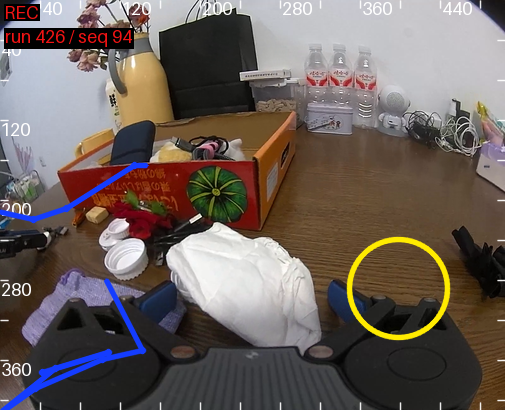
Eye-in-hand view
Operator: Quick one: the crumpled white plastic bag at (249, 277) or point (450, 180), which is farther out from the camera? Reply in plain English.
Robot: That would be point (450, 180).
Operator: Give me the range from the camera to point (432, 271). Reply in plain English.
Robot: It's roughly 153 millimeters from the lens.
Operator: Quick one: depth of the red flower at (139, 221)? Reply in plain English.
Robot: About 192 millimeters.
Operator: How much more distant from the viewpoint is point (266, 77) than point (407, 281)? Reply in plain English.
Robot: Just about 276 millimeters.
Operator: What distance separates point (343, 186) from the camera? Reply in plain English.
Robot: Somewhere near 277 millimeters.
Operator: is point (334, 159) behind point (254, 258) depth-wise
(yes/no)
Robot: yes
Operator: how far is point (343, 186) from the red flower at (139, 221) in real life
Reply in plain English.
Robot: About 236 millimeters apart.
